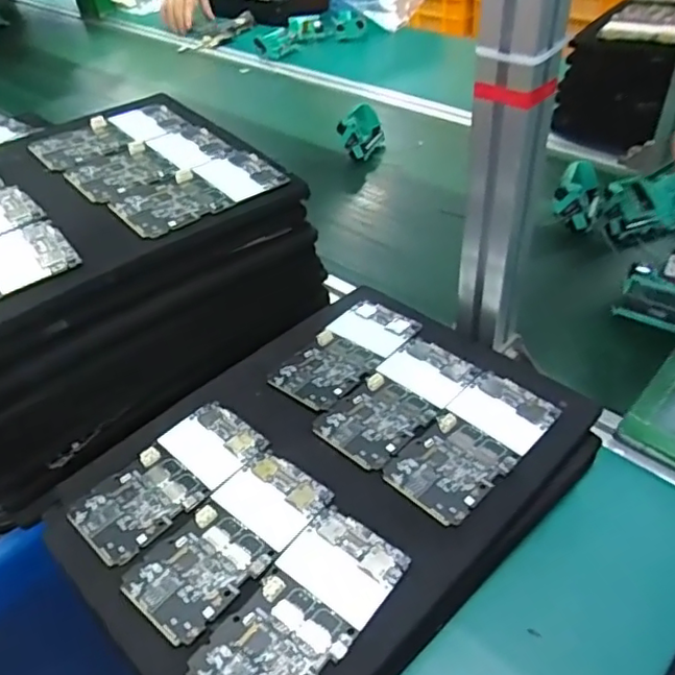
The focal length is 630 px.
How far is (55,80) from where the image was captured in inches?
48.18

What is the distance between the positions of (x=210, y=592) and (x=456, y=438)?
195 mm

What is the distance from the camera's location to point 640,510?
46.3 centimetres

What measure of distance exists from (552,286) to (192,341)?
0.447m

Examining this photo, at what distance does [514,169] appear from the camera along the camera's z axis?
416 millimetres

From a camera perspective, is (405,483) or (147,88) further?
(147,88)

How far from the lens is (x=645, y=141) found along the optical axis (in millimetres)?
808

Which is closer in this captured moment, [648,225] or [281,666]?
[281,666]

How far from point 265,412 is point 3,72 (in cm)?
116.3

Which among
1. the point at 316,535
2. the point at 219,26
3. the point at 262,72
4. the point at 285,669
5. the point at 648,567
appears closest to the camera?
the point at 285,669

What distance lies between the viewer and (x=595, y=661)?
1.303ft

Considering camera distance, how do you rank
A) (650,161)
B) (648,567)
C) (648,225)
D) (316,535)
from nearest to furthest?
(316,535)
(648,567)
(648,225)
(650,161)

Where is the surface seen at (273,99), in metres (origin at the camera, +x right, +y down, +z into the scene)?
(-0.121, -0.455, 1.213)

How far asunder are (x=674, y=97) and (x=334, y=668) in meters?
0.715

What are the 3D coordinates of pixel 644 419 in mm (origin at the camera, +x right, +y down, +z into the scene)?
(245, 66, 496)

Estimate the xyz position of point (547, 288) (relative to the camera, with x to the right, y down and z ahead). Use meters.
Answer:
(0.256, -0.060, 0.762)

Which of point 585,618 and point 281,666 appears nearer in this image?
point 281,666

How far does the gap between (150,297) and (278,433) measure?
0.144m

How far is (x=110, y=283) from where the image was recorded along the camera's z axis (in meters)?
0.447

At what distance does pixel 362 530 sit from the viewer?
15.59 inches

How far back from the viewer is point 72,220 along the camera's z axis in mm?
469

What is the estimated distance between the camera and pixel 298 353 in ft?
1.730

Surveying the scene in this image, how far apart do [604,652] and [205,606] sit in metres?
0.261
